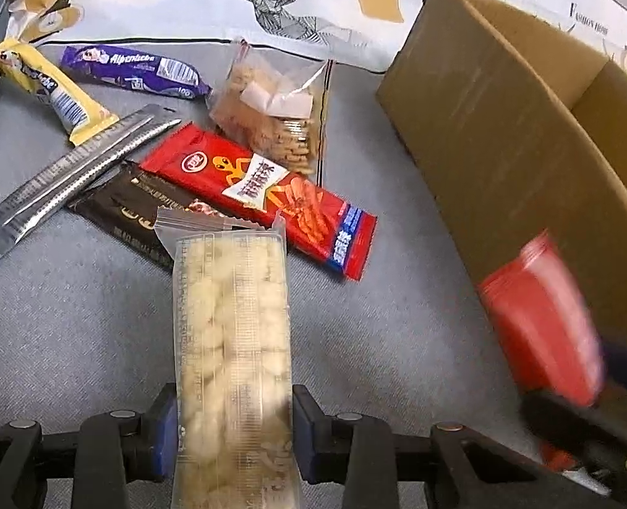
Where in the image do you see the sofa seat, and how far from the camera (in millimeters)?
(77,328), 200 millimeters

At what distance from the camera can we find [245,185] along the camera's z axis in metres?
0.277

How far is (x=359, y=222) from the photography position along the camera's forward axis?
301 mm

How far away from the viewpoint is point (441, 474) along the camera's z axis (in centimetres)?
8.2

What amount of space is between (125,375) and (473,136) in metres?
0.266

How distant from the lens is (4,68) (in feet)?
0.807

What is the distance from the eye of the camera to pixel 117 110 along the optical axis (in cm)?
29.4

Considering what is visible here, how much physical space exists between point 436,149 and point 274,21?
237 millimetres

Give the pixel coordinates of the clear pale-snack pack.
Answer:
(233, 341)

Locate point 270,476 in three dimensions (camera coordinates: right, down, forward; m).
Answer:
(-0.012, 0.072, 0.136)

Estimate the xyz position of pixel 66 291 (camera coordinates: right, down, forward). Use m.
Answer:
(-0.124, 0.018, 0.209)

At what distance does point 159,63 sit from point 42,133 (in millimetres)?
99

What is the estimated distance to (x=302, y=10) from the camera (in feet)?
1.563

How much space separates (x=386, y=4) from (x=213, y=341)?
0.543 metres

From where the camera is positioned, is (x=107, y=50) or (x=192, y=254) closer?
(x=192, y=254)

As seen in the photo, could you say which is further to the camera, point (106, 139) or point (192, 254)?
point (106, 139)

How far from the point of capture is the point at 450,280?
1.007 feet

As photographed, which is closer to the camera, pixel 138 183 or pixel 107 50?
pixel 138 183

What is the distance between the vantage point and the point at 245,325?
0.516 ft
